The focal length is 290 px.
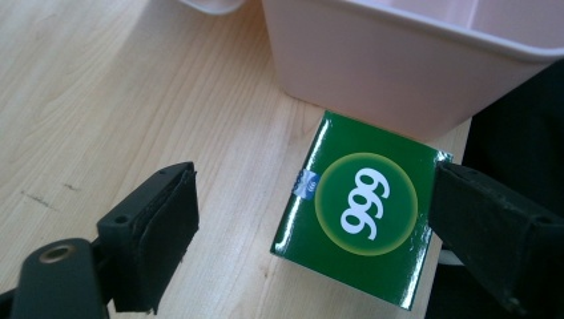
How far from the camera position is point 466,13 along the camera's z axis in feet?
1.092

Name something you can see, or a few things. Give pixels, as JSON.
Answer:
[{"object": "green box", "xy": [363, 205]}]
